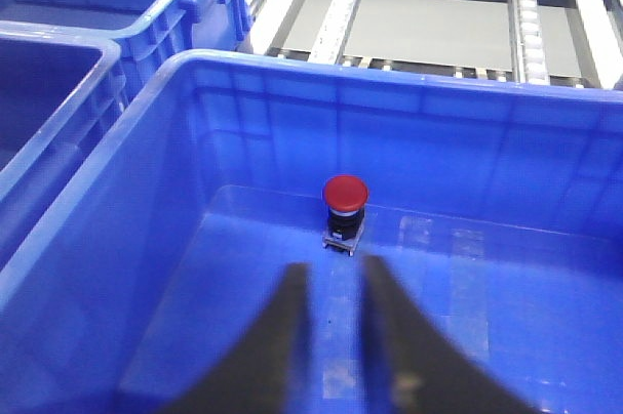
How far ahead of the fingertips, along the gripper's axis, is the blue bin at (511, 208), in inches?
approximately 13.0 in
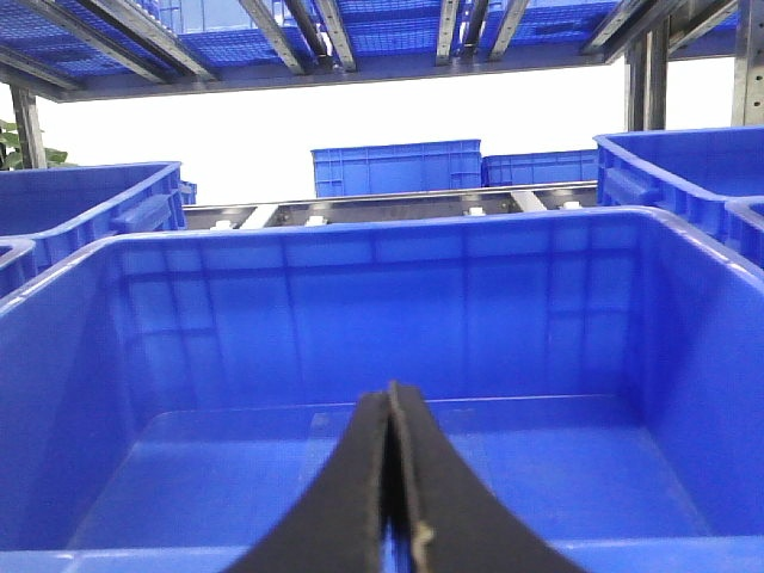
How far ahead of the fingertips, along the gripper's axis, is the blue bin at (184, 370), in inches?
approximately 13.2 in
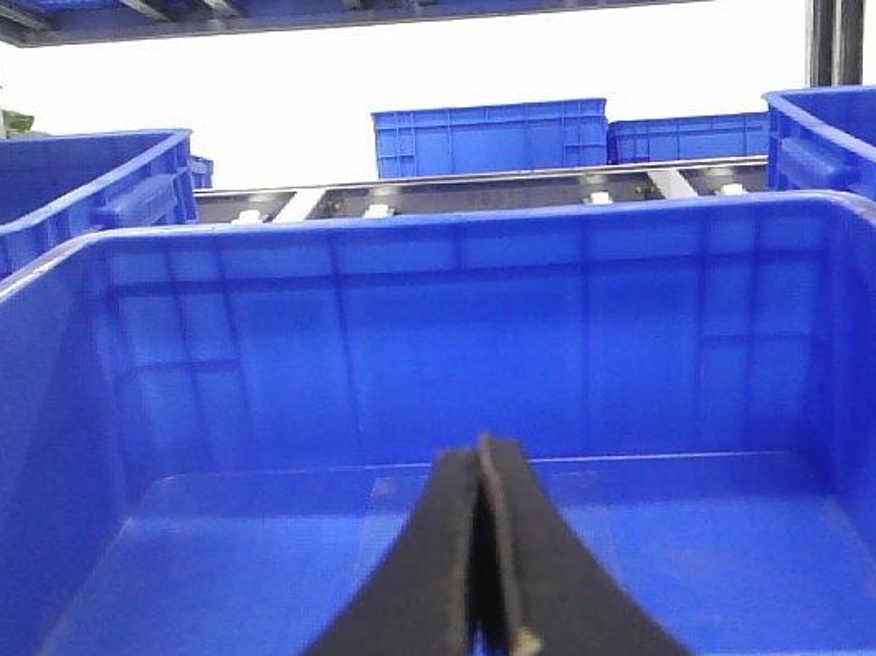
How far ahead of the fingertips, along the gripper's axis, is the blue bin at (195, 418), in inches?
approximately 13.2 in
